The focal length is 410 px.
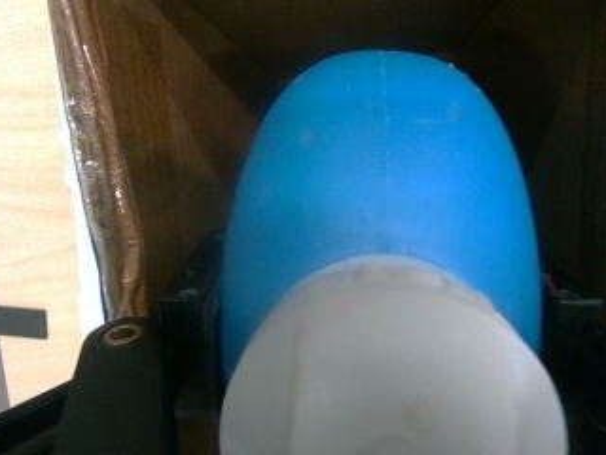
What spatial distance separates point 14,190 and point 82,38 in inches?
10.48

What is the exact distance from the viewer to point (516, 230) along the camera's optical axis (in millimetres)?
76

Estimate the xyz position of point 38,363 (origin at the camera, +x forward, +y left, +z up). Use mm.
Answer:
(309, 195, -100)

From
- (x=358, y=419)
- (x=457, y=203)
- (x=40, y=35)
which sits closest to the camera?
(x=358, y=419)

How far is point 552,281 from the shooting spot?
8.1 centimetres

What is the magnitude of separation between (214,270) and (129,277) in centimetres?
1.6

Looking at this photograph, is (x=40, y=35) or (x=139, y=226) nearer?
(x=139, y=226)

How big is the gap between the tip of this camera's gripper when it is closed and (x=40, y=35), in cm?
26.1

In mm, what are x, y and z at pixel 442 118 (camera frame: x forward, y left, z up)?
(76, -26, 20)

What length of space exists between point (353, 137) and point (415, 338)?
0.038 meters

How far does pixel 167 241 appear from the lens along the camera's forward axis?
9.2 cm

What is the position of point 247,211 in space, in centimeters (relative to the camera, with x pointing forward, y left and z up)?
(8.0, 1.1, 0.3)

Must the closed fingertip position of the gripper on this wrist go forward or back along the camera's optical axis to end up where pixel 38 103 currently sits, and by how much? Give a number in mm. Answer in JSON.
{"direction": "forward", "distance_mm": 156}

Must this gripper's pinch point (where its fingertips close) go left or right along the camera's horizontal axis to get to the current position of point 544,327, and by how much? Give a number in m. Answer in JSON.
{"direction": "right", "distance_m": 0.033}

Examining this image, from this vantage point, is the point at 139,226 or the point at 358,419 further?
the point at 139,226

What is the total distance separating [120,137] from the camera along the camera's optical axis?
77 millimetres

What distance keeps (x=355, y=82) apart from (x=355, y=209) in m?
0.026

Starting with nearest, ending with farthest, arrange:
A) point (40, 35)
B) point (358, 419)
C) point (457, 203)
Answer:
point (358, 419)
point (457, 203)
point (40, 35)

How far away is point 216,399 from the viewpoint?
3.01 inches

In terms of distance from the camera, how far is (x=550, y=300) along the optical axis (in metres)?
0.077

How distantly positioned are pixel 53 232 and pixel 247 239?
0.861 feet

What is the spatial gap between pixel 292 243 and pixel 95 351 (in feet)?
0.119

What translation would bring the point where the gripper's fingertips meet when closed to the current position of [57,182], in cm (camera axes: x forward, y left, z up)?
(16.6, 17.7, 3.7)

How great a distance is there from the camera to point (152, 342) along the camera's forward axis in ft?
0.226

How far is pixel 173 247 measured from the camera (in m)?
0.094

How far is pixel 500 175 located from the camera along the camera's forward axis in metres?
0.077
